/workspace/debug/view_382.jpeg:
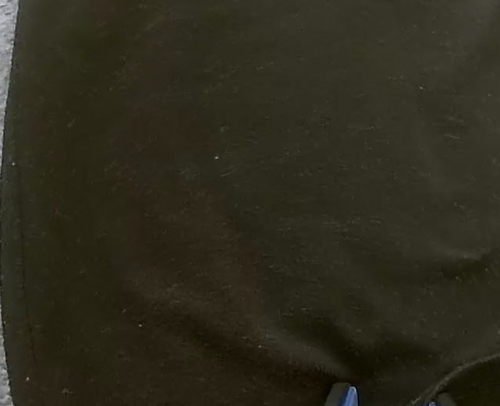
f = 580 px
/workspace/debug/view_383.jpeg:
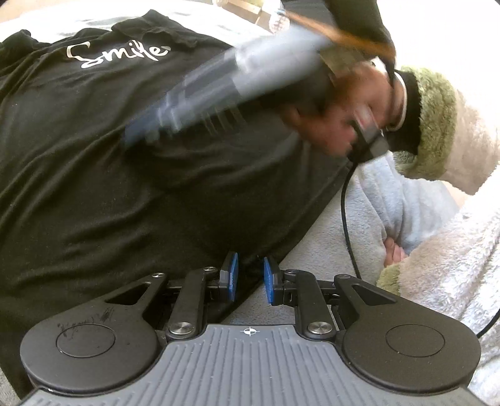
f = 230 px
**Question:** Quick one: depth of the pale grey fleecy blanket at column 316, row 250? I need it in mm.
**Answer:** approx. 192mm

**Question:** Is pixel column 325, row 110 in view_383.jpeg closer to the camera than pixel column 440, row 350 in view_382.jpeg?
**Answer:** yes

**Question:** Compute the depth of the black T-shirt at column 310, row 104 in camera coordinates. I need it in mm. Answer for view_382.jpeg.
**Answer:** approx. 171mm

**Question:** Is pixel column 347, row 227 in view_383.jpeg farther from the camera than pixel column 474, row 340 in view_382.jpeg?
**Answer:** yes

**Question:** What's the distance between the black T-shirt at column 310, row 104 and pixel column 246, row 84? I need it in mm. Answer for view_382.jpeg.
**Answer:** approx. 21mm

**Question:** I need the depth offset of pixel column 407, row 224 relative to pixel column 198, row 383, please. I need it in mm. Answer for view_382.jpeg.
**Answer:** approx. 40mm

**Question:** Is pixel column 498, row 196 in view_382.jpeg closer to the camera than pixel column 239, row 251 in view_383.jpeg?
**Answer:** no

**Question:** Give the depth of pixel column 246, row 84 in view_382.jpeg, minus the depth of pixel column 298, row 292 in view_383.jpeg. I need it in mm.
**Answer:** 78mm

